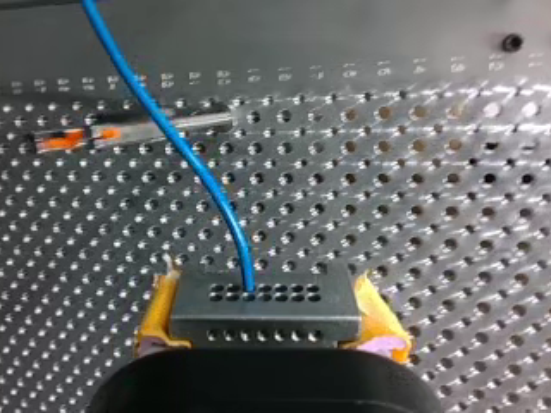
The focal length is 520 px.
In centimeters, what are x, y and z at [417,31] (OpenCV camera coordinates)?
(8.0, -9.8, 29.9)

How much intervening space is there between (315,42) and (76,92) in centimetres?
17.1

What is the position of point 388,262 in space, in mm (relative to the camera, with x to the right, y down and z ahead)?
(72, 36, 332)

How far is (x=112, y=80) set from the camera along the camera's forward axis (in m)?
0.35

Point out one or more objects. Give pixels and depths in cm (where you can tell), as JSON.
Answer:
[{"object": "orange-marked post", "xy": [148, 128]}, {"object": "blue cable", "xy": [174, 143]}, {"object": "connector", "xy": [266, 302], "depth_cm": 12.0}]

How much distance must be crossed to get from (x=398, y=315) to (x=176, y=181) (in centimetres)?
17.5

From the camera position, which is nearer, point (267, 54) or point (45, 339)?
point (267, 54)

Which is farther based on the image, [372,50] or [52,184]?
[52,184]

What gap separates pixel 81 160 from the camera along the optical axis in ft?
1.23

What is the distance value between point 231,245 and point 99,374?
16.7 centimetres

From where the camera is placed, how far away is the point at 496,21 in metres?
0.29

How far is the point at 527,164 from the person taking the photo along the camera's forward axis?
0.30 meters

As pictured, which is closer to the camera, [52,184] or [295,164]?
[295,164]

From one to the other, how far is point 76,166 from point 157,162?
0.212ft

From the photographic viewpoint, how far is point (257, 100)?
0.33m

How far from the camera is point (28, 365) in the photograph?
430 millimetres

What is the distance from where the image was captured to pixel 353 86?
0.31 m

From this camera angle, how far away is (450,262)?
1.058 feet
